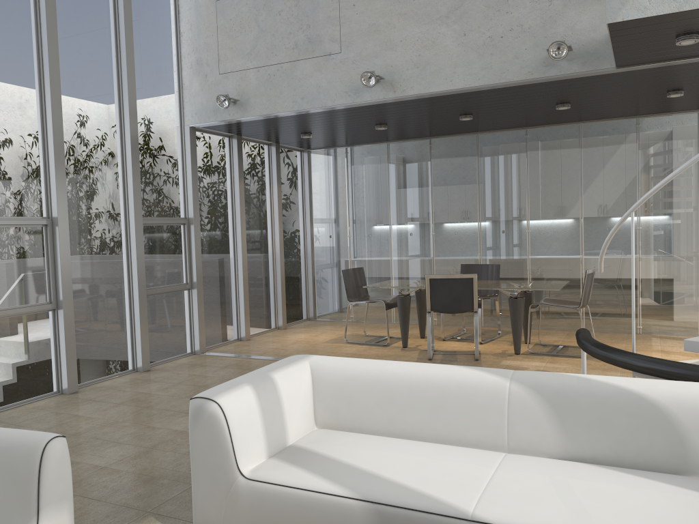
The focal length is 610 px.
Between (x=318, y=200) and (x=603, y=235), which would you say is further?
(x=318, y=200)

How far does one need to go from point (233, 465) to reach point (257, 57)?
5041mm

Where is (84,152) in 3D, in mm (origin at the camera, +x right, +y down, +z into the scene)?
(-2563, -1061, 5865)

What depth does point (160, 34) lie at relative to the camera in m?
6.79

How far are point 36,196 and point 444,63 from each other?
154 inches

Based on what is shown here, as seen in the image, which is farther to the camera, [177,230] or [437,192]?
[437,192]

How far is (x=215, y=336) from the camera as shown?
7619 millimetres

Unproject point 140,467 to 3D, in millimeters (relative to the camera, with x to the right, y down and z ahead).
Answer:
(-1290, 1269, 3746)

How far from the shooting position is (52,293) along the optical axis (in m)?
5.50

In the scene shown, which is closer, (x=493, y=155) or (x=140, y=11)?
(x=140, y=11)

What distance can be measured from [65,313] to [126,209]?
1312 millimetres

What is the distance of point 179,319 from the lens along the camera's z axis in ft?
23.1

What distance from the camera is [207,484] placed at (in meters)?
2.70

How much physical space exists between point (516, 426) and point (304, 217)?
712 cm

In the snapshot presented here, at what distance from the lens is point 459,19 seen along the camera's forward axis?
18.3 ft

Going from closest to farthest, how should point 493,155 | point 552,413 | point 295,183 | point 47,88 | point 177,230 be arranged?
point 552,413 → point 47,88 → point 177,230 → point 493,155 → point 295,183

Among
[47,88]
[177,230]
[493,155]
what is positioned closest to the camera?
[47,88]

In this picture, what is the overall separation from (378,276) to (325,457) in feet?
21.1

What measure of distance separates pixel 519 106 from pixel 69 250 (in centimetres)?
481

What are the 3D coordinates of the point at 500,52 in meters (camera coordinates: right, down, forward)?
(1.36, -1.89, 5.44)

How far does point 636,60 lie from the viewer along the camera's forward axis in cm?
482

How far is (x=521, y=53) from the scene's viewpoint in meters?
5.36

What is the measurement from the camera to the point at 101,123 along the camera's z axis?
6044 millimetres
